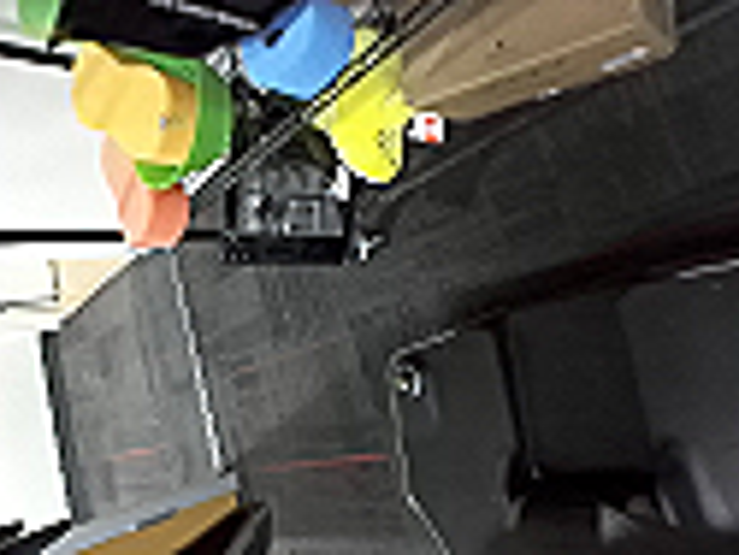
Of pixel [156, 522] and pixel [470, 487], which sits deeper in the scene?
Pixel [156, 522]
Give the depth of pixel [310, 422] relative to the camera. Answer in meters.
Roughly 1.57 meters
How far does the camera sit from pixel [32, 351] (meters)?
Roughly 3.17 meters
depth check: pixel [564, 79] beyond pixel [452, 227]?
No
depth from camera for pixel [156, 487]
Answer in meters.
Roughly 2.41 meters
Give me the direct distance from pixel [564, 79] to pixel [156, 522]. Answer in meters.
Roughly 1.70 meters
